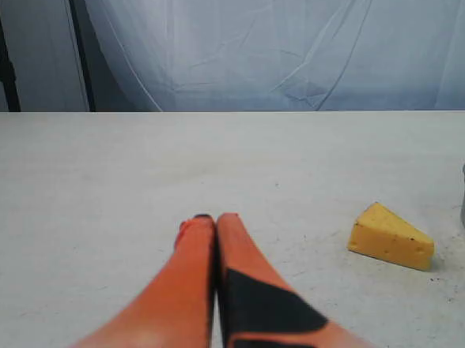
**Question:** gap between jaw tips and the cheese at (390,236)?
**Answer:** The gap between the jaw tips and the cheese at (390,236) is about 29.1 centimetres.

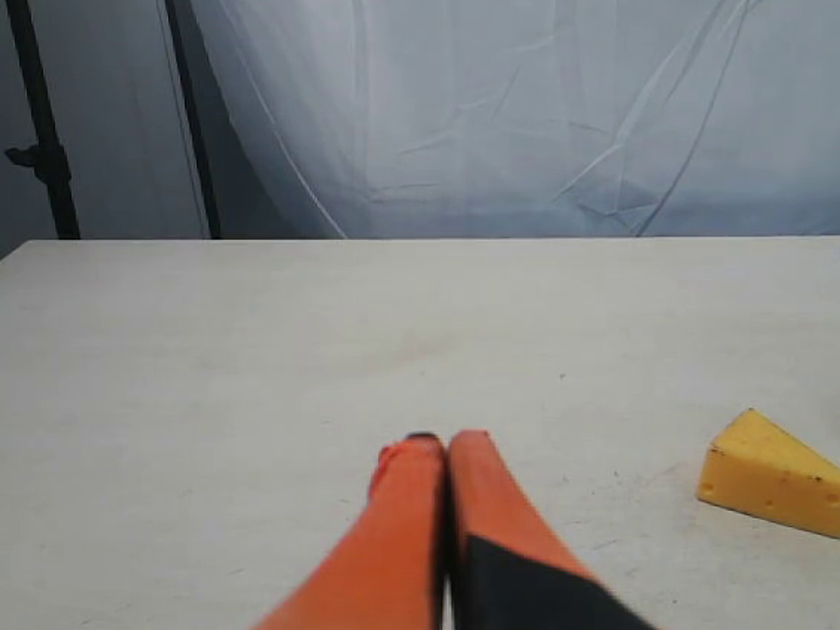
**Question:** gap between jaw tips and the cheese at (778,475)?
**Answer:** The gap between the jaw tips and the cheese at (778,475) is about 29.2 centimetres.

